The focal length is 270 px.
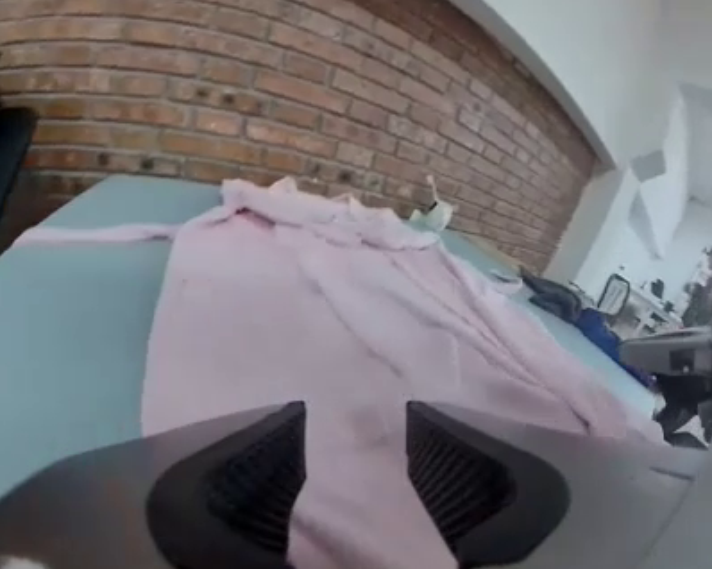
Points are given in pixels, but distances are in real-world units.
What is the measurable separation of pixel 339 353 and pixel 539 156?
129.8 centimetres

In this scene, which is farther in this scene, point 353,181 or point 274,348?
point 353,181

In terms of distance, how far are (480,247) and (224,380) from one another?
2.923ft

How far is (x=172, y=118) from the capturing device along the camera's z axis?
0.47 metres

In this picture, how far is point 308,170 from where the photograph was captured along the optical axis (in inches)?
26.44

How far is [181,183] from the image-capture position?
52.8 centimetres

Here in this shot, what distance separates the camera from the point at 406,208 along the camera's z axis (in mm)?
866

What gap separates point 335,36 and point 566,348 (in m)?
0.83

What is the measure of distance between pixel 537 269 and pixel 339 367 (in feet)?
5.68

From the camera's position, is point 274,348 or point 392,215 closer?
point 274,348

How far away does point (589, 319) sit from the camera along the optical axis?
0.48 metres

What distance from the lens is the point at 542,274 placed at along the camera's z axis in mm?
1569

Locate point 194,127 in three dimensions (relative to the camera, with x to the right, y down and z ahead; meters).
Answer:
(-0.367, -0.355, 0.502)

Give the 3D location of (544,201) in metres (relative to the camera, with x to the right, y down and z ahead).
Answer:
(0.964, -0.420, 1.179)

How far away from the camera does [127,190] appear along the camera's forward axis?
404mm

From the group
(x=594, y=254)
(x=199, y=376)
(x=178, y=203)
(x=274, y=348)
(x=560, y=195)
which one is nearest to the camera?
(x=199, y=376)

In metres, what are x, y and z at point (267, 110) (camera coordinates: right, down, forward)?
(-0.208, -0.412, 0.549)

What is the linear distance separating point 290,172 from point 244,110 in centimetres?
19.2

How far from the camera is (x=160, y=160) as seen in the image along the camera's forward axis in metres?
0.51

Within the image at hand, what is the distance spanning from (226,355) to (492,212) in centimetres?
116.0

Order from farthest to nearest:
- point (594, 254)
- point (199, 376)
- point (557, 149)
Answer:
1. point (594, 254)
2. point (557, 149)
3. point (199, 376)

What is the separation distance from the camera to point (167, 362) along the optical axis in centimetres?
16.0
